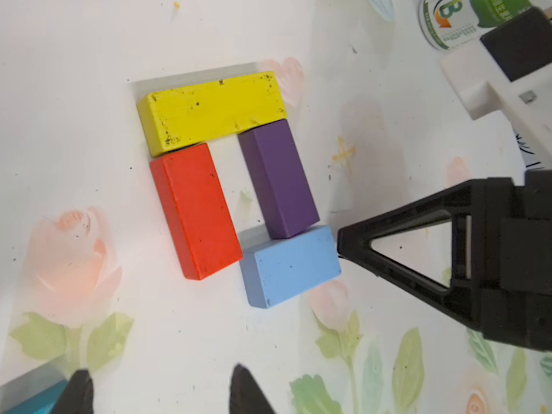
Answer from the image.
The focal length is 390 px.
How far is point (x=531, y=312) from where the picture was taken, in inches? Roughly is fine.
8 inches
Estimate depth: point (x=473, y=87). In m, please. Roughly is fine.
0.24 metres
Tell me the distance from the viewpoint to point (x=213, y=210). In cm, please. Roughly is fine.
20 centimetres
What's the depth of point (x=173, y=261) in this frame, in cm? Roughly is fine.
20 centimetres
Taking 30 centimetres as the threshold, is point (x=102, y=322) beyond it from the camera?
No
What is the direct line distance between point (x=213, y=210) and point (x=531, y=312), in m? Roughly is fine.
0.14 metres
